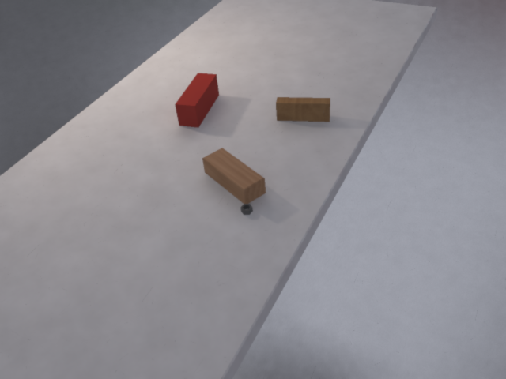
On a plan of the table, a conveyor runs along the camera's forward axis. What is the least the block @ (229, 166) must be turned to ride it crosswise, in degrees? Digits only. 51
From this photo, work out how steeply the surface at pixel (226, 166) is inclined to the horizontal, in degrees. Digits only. 0
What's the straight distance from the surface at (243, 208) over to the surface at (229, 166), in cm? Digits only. 8
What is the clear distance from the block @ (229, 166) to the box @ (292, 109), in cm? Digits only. 15
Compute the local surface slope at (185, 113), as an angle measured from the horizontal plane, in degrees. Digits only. 90
